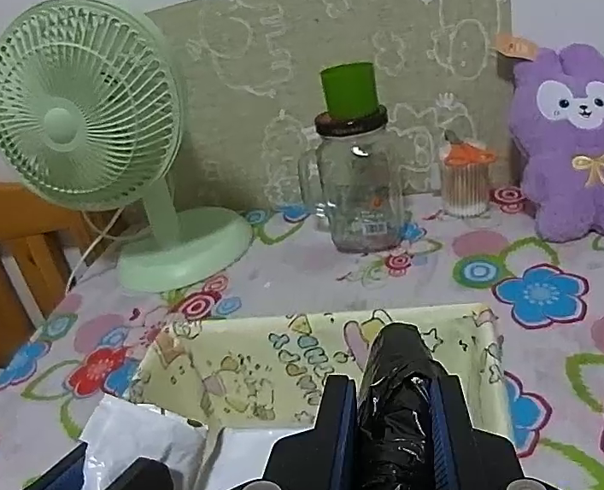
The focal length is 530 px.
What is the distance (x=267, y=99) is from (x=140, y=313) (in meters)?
0.297

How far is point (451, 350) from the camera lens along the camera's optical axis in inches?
11.07

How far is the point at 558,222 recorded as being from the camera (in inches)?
18.47

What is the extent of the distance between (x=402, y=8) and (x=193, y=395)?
1.525 feet

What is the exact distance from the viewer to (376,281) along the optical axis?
494mm

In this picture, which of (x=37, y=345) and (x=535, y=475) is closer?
(x=535, y=475)

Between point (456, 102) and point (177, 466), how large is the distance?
0.550 metres

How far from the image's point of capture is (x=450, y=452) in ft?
0.287

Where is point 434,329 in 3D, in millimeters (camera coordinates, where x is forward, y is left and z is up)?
(277, -71, -46)

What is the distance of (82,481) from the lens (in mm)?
127

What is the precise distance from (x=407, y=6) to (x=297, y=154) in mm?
230

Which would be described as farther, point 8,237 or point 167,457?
point 8,237

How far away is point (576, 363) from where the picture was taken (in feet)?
1.104

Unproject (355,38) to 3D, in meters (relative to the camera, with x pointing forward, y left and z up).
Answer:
(0.577, -0.056, 0.240)

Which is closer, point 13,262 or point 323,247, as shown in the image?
point 323,247

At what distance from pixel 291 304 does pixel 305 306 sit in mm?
14

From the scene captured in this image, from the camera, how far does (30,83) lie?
1.384 ft

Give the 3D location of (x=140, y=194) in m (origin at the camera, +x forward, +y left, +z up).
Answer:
(0.516, 0.165, 0.051)

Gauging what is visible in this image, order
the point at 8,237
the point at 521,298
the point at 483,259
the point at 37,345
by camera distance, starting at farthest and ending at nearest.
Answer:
the point at 8,237
the point at 37,345
the point at 483,259
the point at 521,298

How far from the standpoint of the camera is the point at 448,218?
57.3 centimetres

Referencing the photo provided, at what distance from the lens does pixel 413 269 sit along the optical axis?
0.496m

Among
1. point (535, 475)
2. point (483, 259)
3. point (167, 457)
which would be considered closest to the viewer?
point (167, 457)

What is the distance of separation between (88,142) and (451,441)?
438 mm
